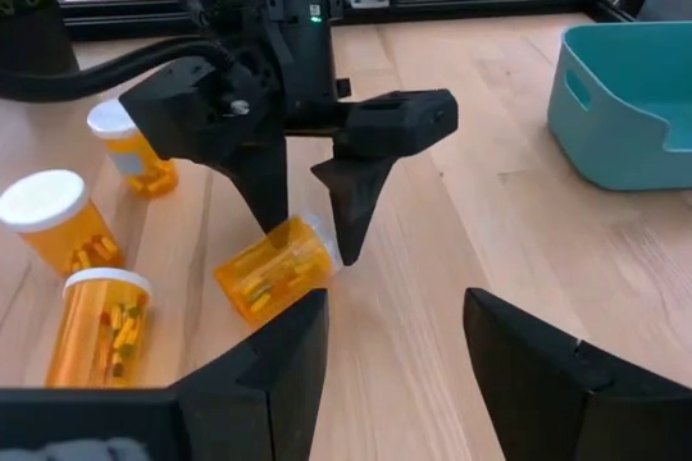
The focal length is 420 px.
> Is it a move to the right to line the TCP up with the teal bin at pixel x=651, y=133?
Yes
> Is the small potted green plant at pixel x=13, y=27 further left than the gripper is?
Yes
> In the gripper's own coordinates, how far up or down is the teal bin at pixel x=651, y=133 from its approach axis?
The up/down move of the end effector in its own frame that lines it up with the teal bin at pixel x=651, y=133 is 20 mm up.
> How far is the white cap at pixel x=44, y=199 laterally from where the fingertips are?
For the fingers to line up with the white cap at pixel x=44, y=199, the hand should shift 186 mm to the left.
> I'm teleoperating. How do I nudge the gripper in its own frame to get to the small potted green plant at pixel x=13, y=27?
The fingertips will meet the small potted green plant at pixel x=13, y=27 after a gripper-frame move of 310 mm to the left, 97 mm up and 302 mm forward.
